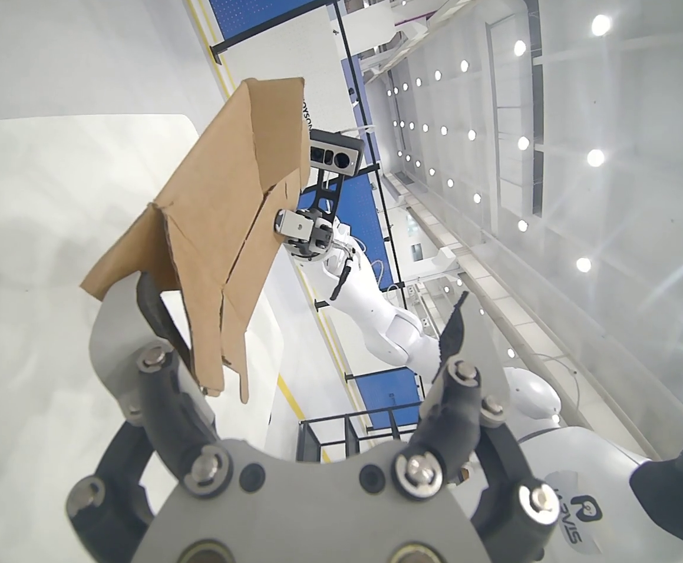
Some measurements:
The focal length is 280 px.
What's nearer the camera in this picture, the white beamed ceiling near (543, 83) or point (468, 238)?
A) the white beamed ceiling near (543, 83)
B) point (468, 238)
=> A
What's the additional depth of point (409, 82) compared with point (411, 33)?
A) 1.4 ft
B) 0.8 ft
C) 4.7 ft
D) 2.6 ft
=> C
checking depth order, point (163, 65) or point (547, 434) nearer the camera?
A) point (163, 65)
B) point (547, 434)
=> B
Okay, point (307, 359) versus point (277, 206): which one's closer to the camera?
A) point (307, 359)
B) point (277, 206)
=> B
